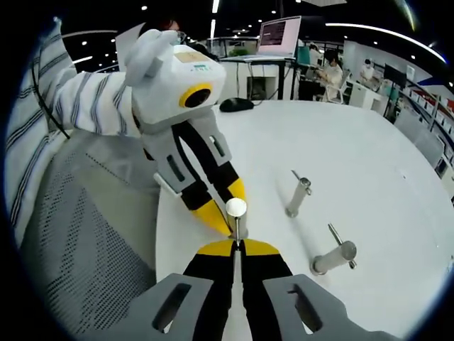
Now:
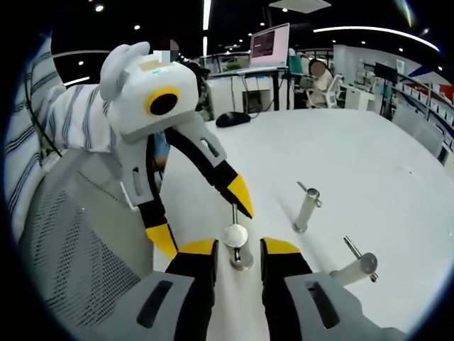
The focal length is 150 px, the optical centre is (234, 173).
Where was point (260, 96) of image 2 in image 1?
[265, 82]
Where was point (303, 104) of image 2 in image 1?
[308, 95]
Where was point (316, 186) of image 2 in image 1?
[310, 176]
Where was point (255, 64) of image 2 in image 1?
[263, 52]
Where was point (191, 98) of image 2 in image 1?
moved
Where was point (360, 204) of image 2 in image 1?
[350, 198]
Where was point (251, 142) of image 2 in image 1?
[253, 129]
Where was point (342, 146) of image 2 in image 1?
[340, 142]
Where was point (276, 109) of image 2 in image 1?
[280, 97]
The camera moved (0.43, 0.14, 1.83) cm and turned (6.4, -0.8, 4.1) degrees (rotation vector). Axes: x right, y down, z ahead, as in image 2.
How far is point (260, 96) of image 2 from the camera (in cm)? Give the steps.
In image 1: (265, 82)
Lens distortion: too large to triangulate
Depth by eye ≈ 204.2 cm
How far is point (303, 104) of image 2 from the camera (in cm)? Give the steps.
In image 1: (308, 95)
Lens distortion: too large to triangulate
Depth by eye ≈ 193.2 cm
